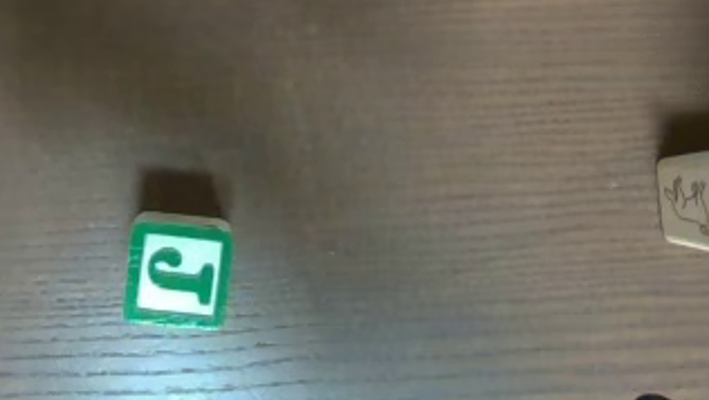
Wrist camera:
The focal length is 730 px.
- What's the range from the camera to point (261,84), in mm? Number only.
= 239
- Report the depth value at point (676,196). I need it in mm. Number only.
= 263
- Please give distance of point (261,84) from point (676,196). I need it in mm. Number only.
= 146
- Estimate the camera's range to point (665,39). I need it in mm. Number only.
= 269
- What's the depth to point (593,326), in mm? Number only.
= 272
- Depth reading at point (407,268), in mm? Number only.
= 255
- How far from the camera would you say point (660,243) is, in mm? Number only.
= 275
